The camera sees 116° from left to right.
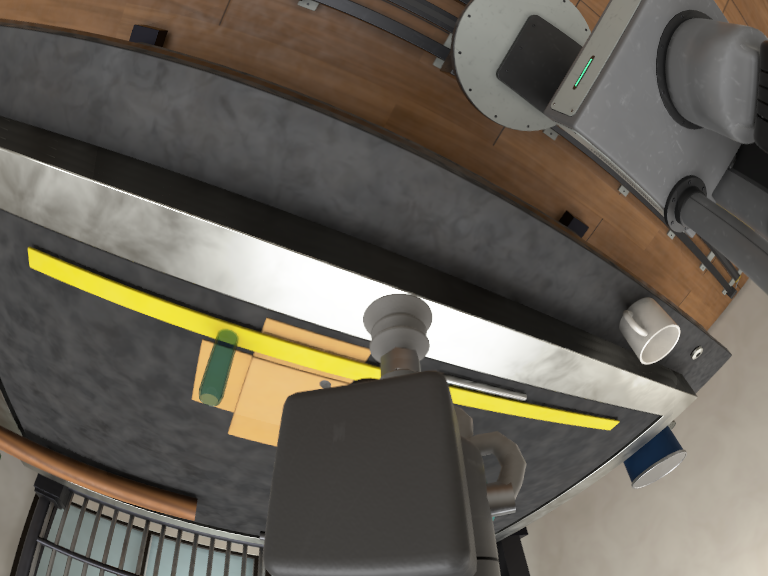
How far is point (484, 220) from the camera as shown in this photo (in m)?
0.448

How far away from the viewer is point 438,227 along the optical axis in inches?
17.68

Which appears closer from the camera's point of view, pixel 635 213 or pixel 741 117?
pixel 741 117

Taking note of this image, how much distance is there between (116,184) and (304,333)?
0.856 ft

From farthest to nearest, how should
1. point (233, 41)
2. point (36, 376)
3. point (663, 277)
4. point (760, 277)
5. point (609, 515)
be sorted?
1. point (609, 515)
2. point (663, 277)
3. point (233, 41)
4. point (36, 376)
5. point (760, 277)

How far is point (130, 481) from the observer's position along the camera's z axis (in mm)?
609

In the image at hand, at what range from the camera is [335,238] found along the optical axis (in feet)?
1.379

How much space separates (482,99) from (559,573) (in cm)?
343.2

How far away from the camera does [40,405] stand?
1.586 ft

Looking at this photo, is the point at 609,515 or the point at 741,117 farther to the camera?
the point at 609,515

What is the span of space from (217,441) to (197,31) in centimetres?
115.9

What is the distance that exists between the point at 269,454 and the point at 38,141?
1.872 feet

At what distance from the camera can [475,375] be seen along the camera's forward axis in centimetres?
49.3

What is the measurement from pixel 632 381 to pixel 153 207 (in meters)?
0.751

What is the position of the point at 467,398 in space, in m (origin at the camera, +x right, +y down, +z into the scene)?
(0.116, 0.154, 0.506)

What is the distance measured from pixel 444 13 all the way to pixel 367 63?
0.953 ft

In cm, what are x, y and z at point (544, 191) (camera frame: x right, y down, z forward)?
(61.9, -37.2, 134.4)

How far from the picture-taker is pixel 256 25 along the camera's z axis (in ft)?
3.035

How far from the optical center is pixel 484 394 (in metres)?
0.508

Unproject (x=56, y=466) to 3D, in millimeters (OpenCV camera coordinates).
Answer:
(-690, 376, 525)

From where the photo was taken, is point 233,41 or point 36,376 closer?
point 36,376

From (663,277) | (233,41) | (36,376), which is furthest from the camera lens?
(663,277)

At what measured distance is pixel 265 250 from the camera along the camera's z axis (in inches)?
14.03
